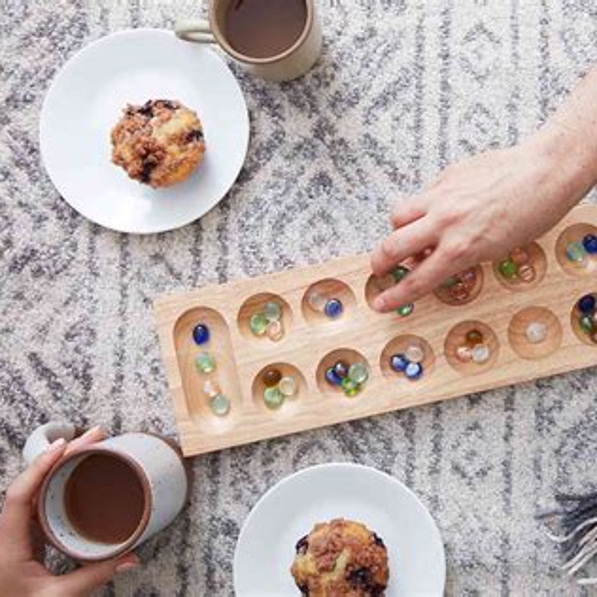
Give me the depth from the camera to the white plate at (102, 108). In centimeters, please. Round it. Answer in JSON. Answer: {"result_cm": 138}
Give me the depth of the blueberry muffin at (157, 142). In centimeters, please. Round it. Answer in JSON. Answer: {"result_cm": 134}
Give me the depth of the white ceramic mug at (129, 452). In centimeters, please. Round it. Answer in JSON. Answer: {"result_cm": 130}
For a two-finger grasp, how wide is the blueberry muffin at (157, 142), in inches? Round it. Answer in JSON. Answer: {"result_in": 3}
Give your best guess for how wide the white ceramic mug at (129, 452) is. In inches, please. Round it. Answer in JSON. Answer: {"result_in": 4}
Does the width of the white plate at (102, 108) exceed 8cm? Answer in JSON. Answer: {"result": true}
